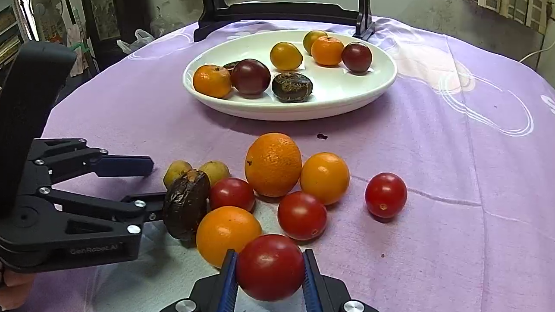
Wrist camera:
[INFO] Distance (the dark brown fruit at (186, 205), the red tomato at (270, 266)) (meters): 0.071
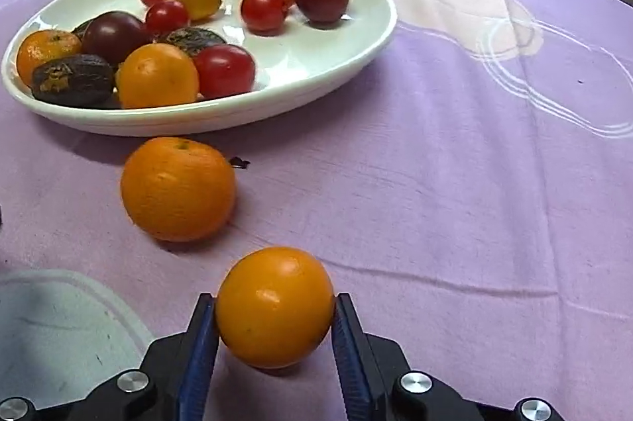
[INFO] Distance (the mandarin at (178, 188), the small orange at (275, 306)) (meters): 0.058
